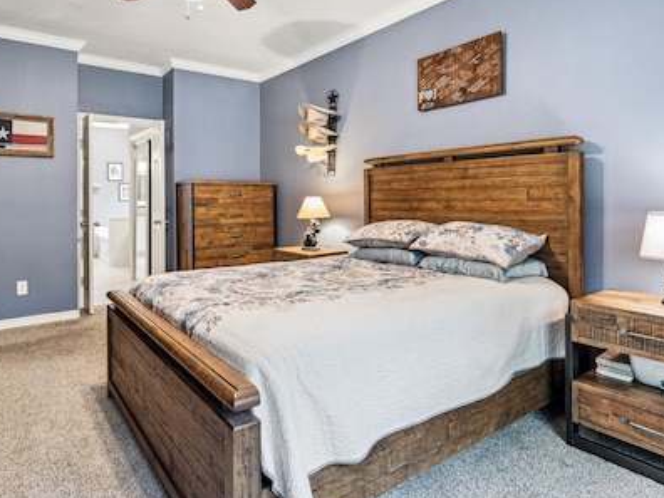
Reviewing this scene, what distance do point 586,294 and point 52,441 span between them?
2.87 metres

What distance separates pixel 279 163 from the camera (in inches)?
195

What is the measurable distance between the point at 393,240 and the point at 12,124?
350 centimetres

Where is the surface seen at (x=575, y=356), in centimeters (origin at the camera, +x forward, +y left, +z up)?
(235, -112, -49)

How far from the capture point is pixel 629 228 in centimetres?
255

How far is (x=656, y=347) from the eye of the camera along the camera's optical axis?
6.67ft

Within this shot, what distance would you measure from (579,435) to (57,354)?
3292 mm

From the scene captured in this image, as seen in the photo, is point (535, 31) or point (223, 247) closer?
point (535, 31)

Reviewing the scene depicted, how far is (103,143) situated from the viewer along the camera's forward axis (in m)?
8.29

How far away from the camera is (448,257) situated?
2.77 meters

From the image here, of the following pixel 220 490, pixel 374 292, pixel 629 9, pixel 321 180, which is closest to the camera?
pixel 220 490

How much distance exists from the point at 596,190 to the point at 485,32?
4.10 ft

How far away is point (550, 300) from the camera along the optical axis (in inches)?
96.3

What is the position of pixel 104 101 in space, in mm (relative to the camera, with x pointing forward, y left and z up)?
(4393, 2471, 1604)

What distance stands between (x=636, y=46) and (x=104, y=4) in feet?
11.4

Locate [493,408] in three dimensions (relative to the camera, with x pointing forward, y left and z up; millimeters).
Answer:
(2202, -699, -696)

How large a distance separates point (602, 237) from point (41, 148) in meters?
4.41

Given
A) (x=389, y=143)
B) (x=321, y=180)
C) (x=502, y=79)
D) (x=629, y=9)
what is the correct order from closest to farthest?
(x=629, y=9) < (x=502, y=79) < (x=389, y=143) < (x=321, y=180)

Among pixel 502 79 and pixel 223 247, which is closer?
pixel 502 79

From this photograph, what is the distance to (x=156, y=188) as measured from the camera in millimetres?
4921

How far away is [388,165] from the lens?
3.70 meters

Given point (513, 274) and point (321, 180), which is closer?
point (513, 274)

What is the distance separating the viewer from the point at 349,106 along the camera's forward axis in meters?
4.05
